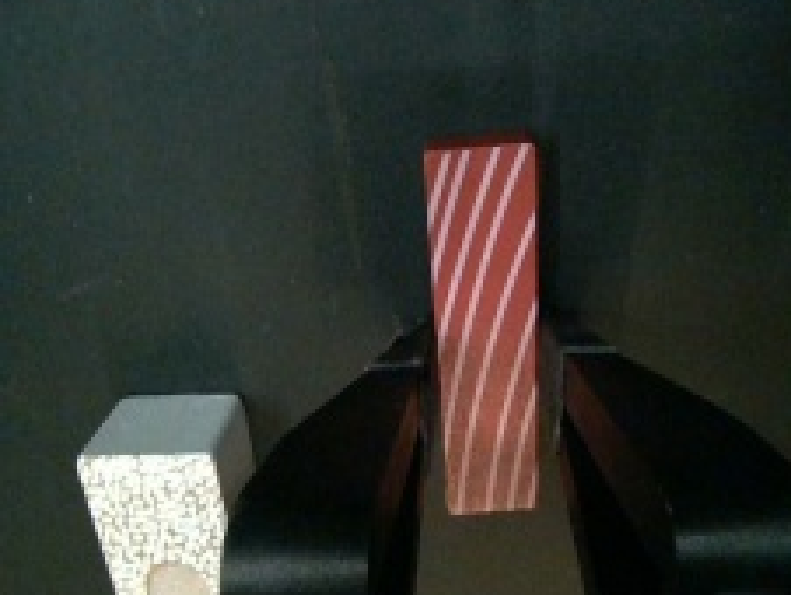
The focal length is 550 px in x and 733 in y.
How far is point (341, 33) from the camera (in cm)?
11.8
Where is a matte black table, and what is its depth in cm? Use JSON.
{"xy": [211, 50], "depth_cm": 12.2}
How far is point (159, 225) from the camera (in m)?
0.137
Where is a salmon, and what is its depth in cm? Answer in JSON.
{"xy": [484, 309], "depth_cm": 12.7}
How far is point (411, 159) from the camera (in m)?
0.125
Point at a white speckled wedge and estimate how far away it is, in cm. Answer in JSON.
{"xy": [166, 519], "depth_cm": 13.6}
